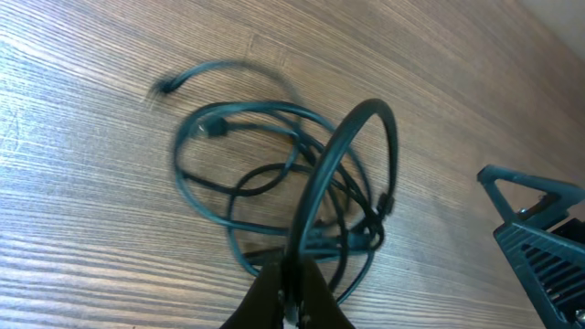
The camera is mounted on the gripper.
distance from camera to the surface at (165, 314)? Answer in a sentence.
That's 24.5cm.
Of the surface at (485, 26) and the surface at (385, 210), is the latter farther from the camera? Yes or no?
No.
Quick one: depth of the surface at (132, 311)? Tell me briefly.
Around 23.4cm.
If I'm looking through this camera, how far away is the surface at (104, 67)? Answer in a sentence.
I'd say 23.2cm.
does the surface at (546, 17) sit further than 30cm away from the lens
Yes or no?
Yes.
